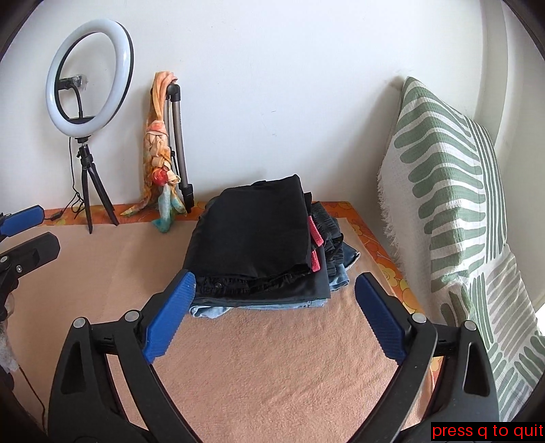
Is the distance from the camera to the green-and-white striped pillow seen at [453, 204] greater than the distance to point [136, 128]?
No.
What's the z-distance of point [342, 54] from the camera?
Approximately 36.1cm.
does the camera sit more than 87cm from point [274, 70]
No.
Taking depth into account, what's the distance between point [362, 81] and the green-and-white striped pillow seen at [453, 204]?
Approximately 35.8cm.
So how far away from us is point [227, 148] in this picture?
Approximately 46.1cm.
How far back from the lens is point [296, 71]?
Approximately 37.9cm.
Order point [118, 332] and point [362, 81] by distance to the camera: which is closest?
Point [118, 332].
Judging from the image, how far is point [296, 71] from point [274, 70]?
Approximately 4.9cm.
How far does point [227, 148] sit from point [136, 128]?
Approximately 23.0cm.
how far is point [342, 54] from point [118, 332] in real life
Approximately 56.0cm.
